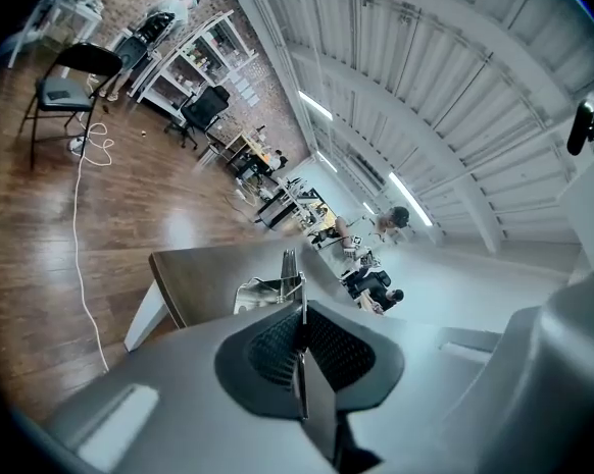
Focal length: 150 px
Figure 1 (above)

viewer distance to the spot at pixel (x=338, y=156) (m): 4.9
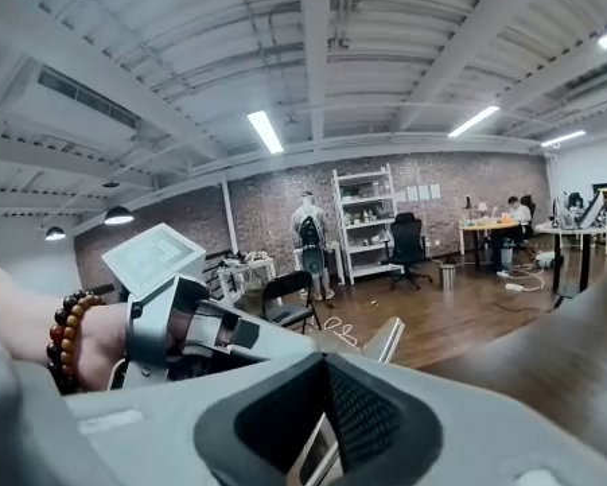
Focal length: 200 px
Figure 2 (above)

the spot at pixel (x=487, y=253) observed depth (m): 3.3
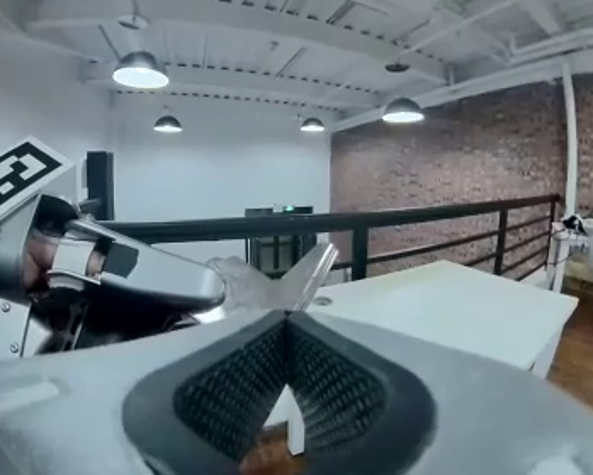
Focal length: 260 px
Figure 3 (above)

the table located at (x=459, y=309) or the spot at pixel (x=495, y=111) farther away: spot at pixel (x=495, y=111)
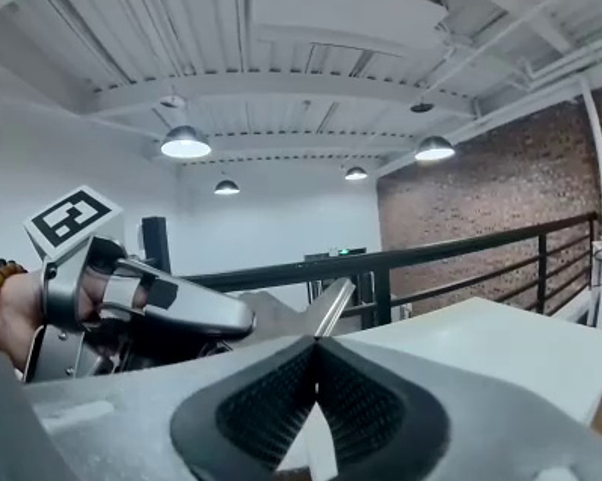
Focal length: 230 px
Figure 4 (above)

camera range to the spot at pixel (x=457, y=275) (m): 3.9
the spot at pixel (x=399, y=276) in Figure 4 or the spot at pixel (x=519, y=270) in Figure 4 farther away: spot at pixel (x=399, y=276) in Figure 4
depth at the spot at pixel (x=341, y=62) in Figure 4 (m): 2.2
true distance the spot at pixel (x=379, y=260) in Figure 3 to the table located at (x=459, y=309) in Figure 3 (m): 0.5
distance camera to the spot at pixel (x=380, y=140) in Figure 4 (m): 4.7
